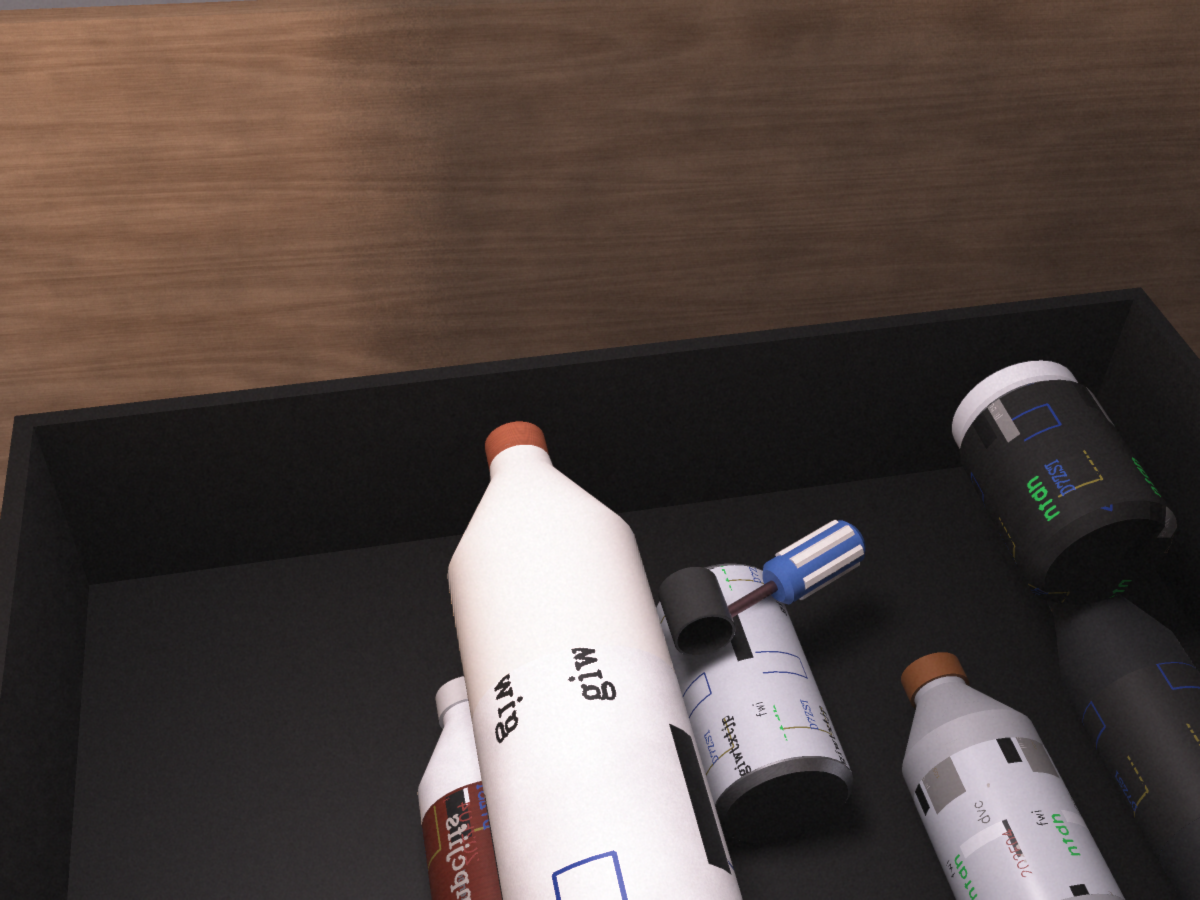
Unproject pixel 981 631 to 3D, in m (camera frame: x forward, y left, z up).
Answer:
(0.730, -0.205, -0.097)

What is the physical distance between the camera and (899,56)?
3.388ft

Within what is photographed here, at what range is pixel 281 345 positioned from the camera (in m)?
1.134

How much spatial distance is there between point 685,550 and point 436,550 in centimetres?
14.0

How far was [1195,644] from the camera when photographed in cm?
72.8

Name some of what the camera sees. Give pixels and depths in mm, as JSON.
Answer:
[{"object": "bottle", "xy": [576, 697], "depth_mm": 523}, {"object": "cap", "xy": [692, 604], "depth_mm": 613}]

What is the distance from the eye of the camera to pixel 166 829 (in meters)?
0.631

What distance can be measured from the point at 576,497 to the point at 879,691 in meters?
0.210

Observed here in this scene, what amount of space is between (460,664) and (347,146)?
47.3cm

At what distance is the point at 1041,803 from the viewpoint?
1.907 feet

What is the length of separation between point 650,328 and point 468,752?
0.638 metres

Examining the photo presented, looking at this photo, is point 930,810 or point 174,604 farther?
point 174,604

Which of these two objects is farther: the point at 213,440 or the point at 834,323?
the point at 834,323

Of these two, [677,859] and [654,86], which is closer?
[677,859]

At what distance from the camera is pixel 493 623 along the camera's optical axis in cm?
56.1

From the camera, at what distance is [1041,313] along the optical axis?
0.746 metres

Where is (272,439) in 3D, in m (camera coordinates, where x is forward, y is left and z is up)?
(0.691, 0.166, 0.005)

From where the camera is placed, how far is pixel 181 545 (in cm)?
72.9
